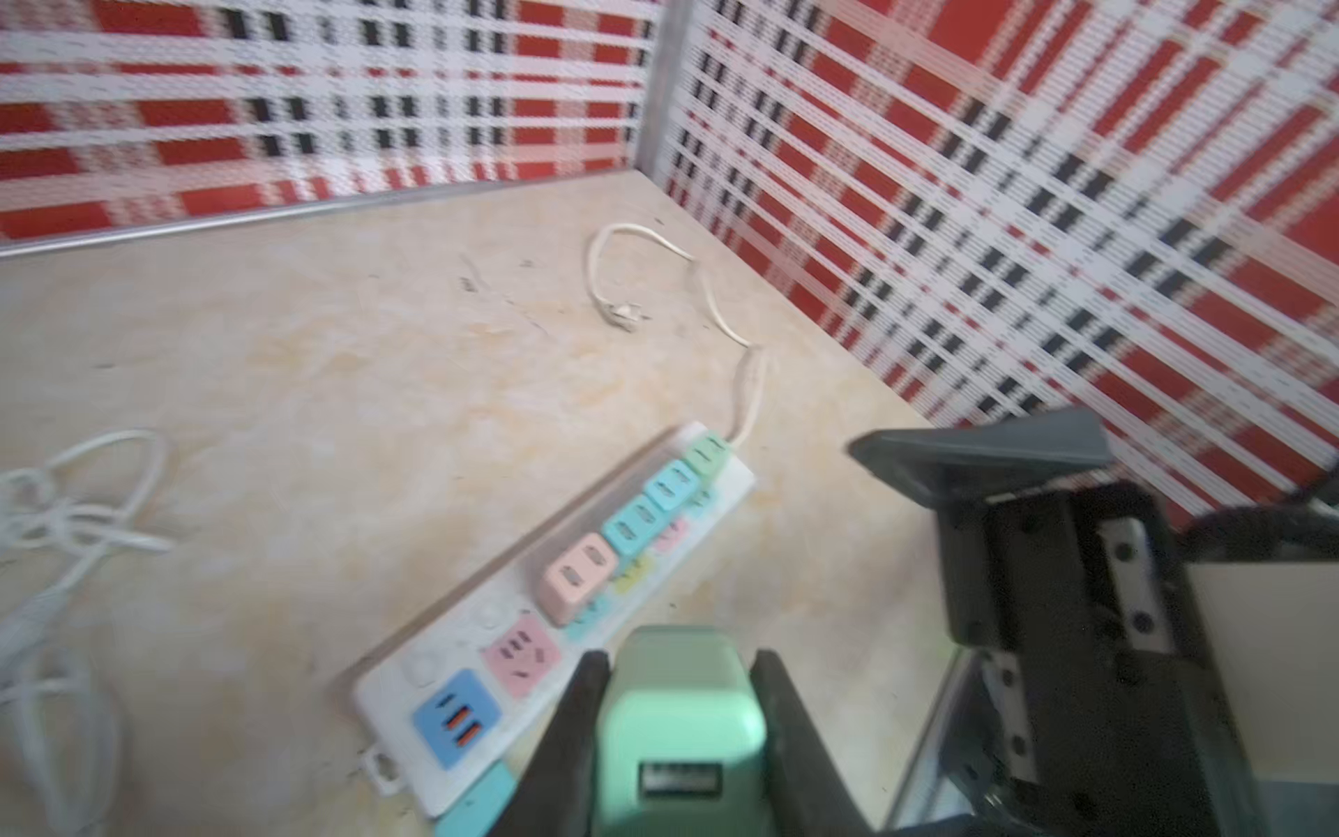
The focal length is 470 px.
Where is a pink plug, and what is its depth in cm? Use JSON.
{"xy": [579, 573], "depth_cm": 27.4}
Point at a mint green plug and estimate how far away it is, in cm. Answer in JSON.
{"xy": [681, 727], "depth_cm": 7.3}
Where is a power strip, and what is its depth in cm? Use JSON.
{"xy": [462, 687], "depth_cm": 26.2}
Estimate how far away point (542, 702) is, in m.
0.270
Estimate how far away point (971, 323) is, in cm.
59.8
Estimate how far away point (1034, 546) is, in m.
0.174
